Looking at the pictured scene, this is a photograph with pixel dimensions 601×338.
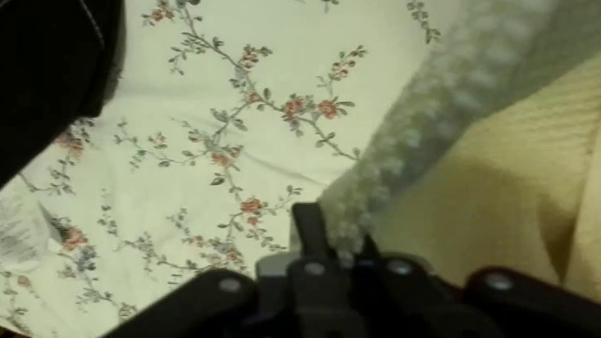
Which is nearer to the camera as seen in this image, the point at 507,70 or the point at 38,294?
the point at 507,70

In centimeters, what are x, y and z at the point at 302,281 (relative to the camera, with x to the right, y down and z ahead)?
(0.0, 2.3, 12.4)

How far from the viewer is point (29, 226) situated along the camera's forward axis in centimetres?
63.2

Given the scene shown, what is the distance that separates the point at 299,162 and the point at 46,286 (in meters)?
0.39

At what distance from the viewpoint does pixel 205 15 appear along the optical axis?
0.46 meters

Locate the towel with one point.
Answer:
(476, 60)

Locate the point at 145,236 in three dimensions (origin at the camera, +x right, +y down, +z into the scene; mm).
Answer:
(-154, 67, 585)

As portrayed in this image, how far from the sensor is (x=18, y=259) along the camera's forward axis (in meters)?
0.65

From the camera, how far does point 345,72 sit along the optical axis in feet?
1.43

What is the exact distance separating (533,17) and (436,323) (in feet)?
0.20

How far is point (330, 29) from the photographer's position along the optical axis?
1.403 feet

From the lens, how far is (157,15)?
1.541 feet

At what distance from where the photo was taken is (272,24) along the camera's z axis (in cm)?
44.0

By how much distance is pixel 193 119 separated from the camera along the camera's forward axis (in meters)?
0.50

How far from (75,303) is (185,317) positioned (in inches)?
24.85

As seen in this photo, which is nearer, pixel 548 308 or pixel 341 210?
pixel 548 308

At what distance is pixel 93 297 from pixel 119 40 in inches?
12.38

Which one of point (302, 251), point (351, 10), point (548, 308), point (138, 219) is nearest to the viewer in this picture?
point (548, 308)
